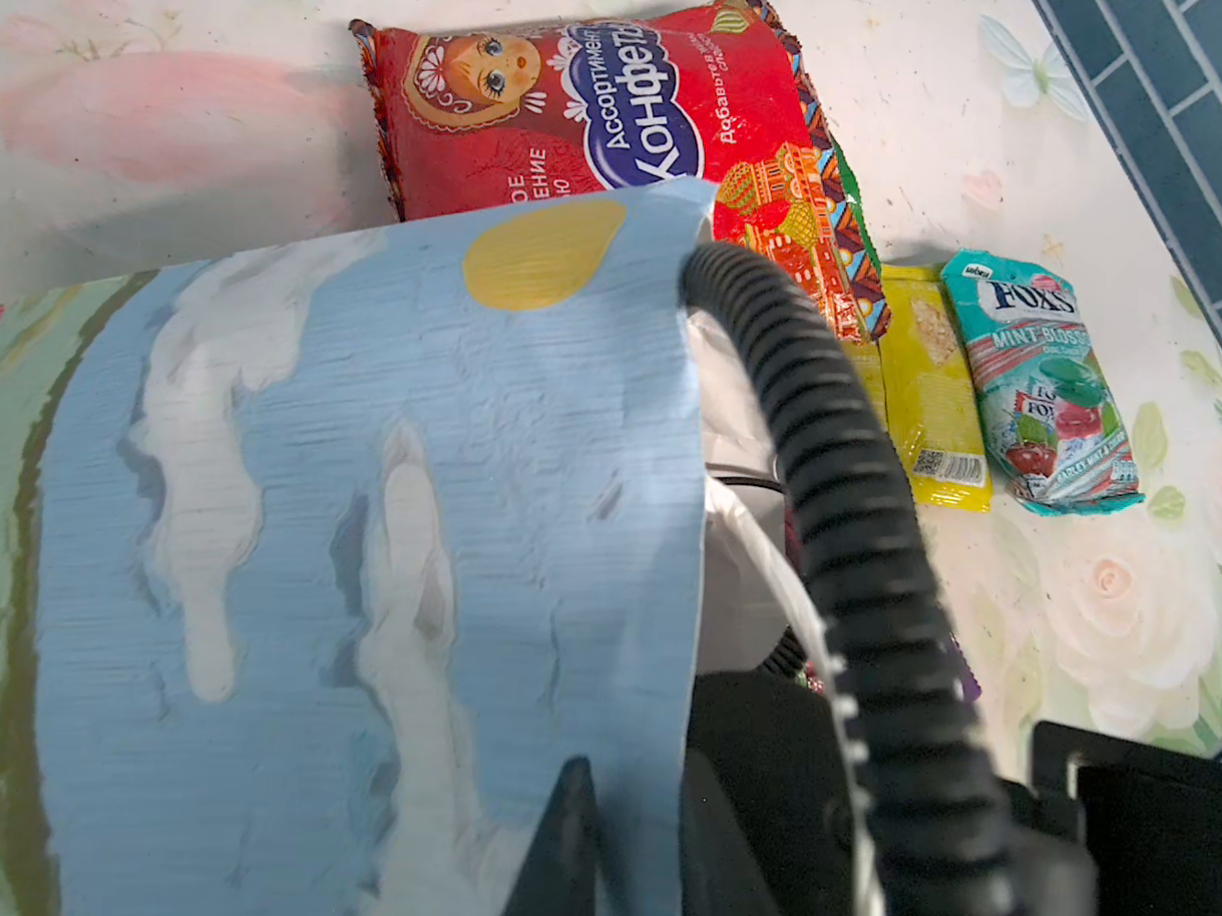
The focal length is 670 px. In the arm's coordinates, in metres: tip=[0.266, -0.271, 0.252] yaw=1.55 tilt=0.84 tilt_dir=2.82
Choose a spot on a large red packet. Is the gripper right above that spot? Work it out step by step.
Large red packet: pixel (513, 117)
Where the gripper would land: (635, 766)
Offset right in the picture ≈ -0.006 m
Offset up in the picture ≈ 0.226 m
Picture right, in the arm's axes = (cos(yaw), sin(yaw)) = (cos(1.55), sin(1.55)) = (0.021, 1.000)
Picture up, in the arm's axes = (-sin(yaw), cos(yaw)) = (-1.000, 0.021)
Move = offset right × picture right + offset up × picture up = -0.006 × (0.021, 1.000) + 0.226 × (-1.000, 0.021) = (-0.226, -0.001) m
New position = tip + move = (0.266, -0.271) + (-0.226, -0.001) = (0.040, -0.272) m
Length of the move = √((-0.226)² + (-0.001)²) = 0.226 m
Lined up (within 0.02 m)? 0.226 ≥ 0.02, so no
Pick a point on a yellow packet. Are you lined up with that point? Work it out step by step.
Yellow packet: pixel (921, 355)
Where the gripper would land: (635, 766)
Offset right in the picture ≈ 0.244 m
Offset up in the picture ≈ 0.157 m
Picture right, in the arm's axes = (cos(yaw), sin(yaw)) = (cos(1.55), sin(1.55)) = (0.021, 1.000)
Picture up, in the arm's axes = (-sin(yaw), cos(yaw)) = (-1.000, 0.021)
Move = offset right × picture right + offset up × picture up = 0.244 × (0.021, 1.000) + 0.157 × (-1.000, 0.021) = (-0.152, 0.247) m
New position = tip + move = (0.266, -0.271) + (-0.152, 0.247) = (0.114, -0.024) m
Length of the move = √((-0.152)² + 0.247²) = 0.290 m
Lined up (within 0.02 m)? 0.290 ≥ 0.02, so no
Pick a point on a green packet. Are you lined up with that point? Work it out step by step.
Green packet: pixel (1055, 430)
Where the gripper would land: (635, 766)
Offset right in the picture ≈ 0.315 m
Offset up in the picture ≈ 0.116 m
Picture right, in the arm's axes = (cos(yaw), sin(yaw)) = (cos(1.55), sin(1.55)) = (0.021, 1.000)
Picture up, in the arm's axes = (-sin(yaw), cos(yaw)) = (-1.000, 0.021)
Move = offset right × picture right + offset up × picture up = 0.315 × (0.021, 1.000) + 0.116 × (-1.000, 0.021) = (-0.109, 0.317) m
New position = tip + move = (0.266, -0.271) + (-0.109, 0.317) = (0.157, 0.046) m
Length of the move = √((-0.109)² + 0.317²) = 0.335 m
Lined up (within 0.02 m)? 0.335 ≥ 0.02, so no
